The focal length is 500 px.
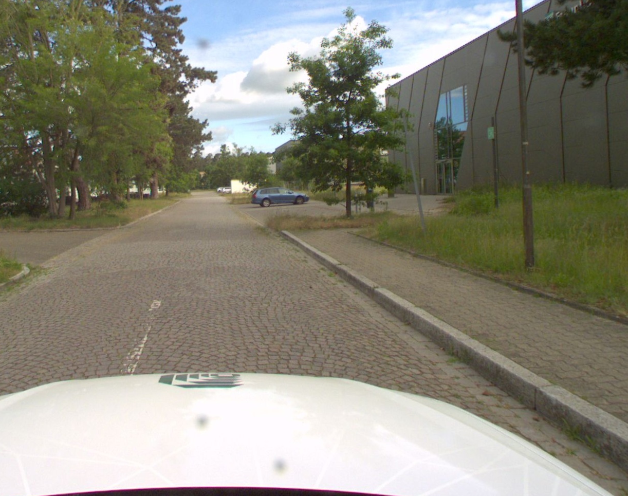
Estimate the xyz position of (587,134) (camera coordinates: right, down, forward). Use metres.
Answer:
(11.91, -5.26, 25.79)

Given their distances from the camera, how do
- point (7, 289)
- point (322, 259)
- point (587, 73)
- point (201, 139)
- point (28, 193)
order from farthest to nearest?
point (201, 139) → point (28, 193) → point (587, 73) → point (322, 259) → point (7, 289)

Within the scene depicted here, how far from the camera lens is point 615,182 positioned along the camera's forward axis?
2476 centimetres

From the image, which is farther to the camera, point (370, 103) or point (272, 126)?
point (272, 126)

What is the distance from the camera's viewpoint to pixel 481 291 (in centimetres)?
720

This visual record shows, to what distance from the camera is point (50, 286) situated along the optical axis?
310 inches

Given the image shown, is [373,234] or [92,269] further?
[373,234]

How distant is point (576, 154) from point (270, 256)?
2072cm

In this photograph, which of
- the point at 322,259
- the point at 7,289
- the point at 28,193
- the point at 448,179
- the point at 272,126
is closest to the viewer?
the point at 7,289

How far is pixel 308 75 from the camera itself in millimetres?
18592

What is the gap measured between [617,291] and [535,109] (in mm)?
25227

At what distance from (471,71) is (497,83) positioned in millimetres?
3234

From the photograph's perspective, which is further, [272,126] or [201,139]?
[201,139]

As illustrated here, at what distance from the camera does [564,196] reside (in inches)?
860

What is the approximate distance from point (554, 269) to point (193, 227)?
13773 mm

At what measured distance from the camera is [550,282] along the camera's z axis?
7108 mm

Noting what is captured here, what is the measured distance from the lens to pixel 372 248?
456 inches

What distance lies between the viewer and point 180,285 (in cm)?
766

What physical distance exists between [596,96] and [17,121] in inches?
1031

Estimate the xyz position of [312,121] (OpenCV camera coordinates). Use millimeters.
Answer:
(-141, -4132, 16578)

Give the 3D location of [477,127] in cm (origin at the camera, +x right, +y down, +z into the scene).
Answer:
(998, -777, 3470)

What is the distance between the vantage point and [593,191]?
2200 cm

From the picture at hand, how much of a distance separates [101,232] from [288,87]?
369 inches
